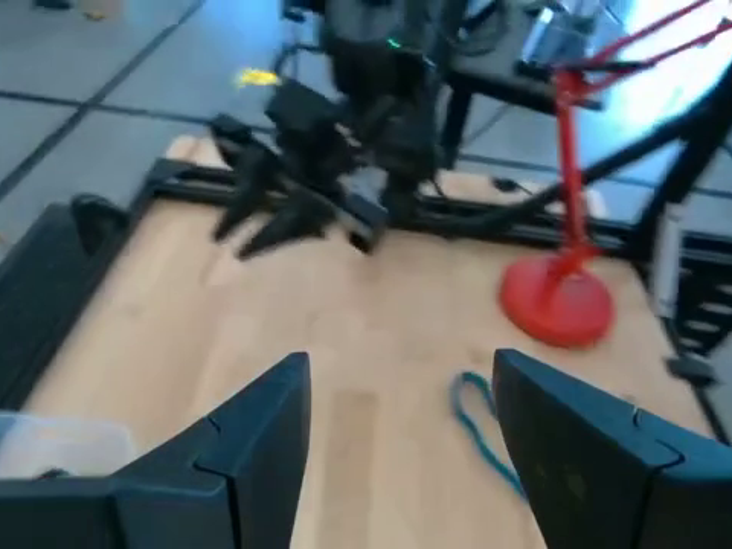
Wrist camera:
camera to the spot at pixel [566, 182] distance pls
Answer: 61.9 centimeters.
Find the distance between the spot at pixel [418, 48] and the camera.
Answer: I'd say 46.3 centimeters.
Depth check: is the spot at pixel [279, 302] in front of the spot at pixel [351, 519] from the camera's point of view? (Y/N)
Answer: N
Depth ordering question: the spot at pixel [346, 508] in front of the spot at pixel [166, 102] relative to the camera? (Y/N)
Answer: Y
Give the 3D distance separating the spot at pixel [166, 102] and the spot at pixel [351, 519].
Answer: Just about 250.4 centimeters.
